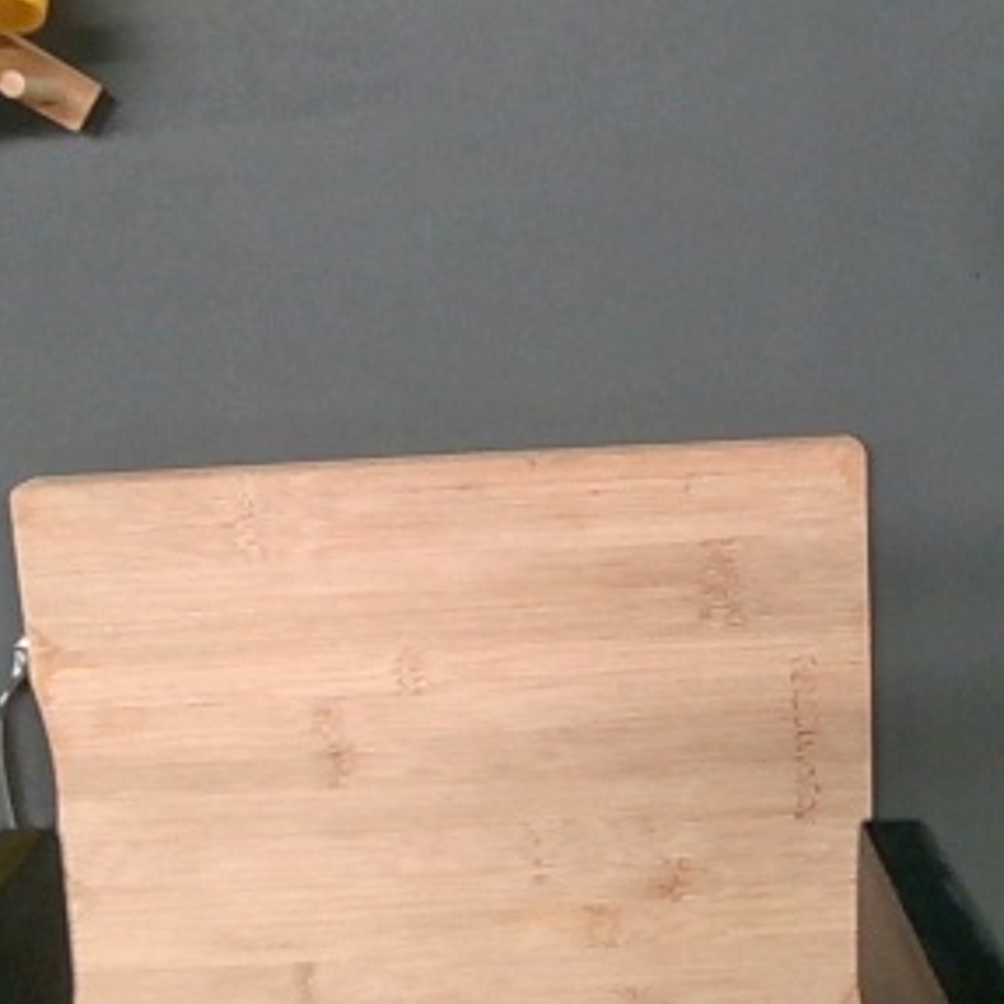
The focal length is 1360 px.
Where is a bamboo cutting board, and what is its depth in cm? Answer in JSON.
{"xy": [460, 743], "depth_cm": 54.0}
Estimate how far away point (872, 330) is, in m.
0.53
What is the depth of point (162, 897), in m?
0.55
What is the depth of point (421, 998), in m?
0.56
